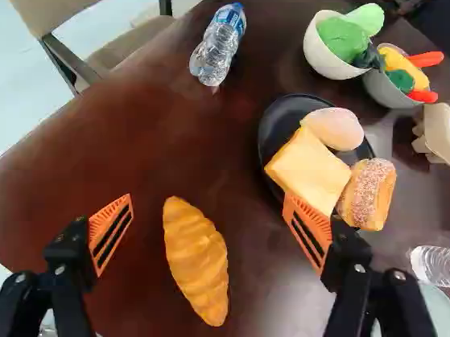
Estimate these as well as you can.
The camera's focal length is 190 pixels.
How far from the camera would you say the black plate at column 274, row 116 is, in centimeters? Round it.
I'd estimate 34 cm.
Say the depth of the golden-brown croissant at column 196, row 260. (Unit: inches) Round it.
Roughly 8 in from the viewpoint.
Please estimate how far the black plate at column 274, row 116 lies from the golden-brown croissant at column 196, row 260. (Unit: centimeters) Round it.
About 26 cm, straight-line.
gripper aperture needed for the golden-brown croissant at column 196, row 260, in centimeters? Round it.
Close to 7 cm.
